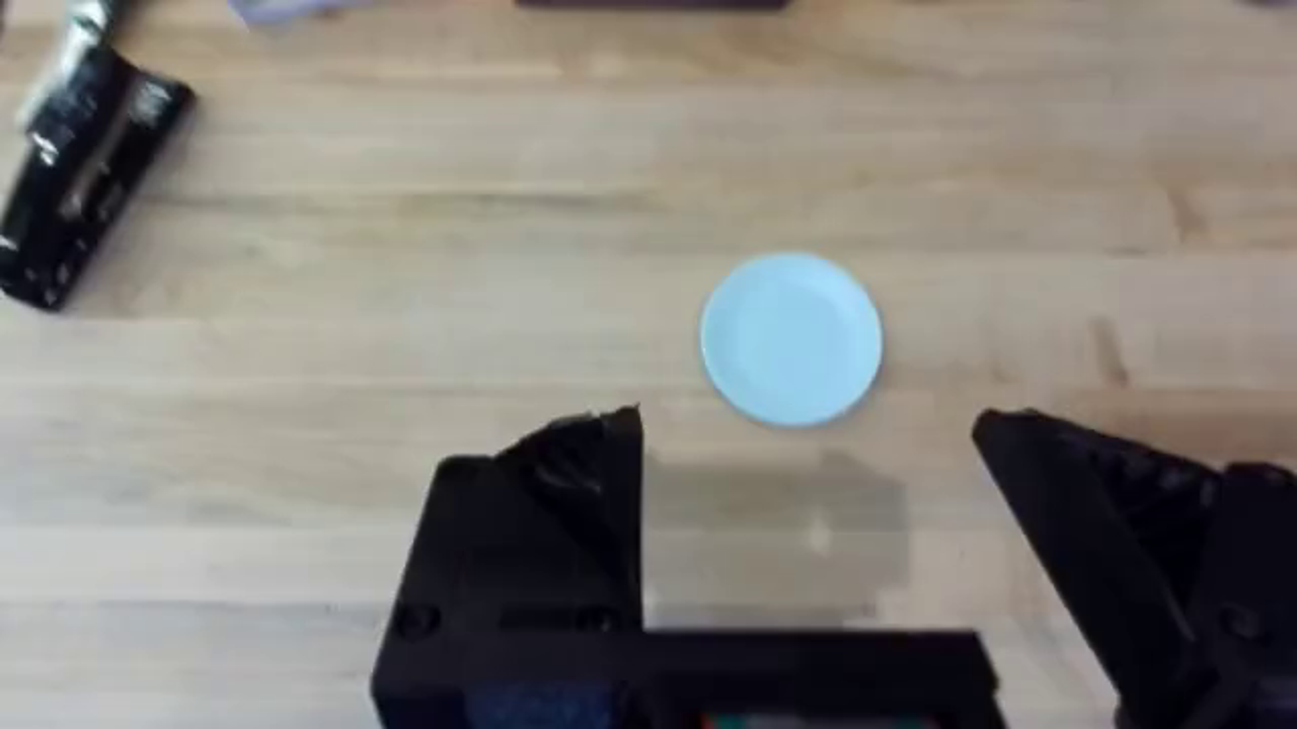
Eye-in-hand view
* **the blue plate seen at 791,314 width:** 11.3 centimetres
